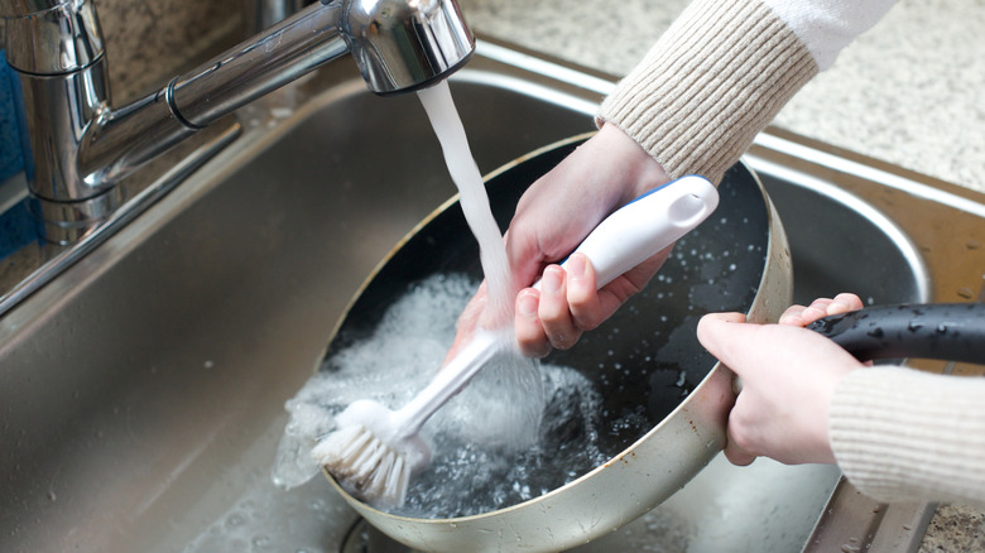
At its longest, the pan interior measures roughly 26.8 cm.
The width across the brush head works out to 5.0 cm.
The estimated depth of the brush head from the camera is 76.0 cm.
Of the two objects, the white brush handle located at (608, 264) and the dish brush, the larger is the dish brush.
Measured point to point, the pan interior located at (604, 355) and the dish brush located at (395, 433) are 14.2 cm apart.
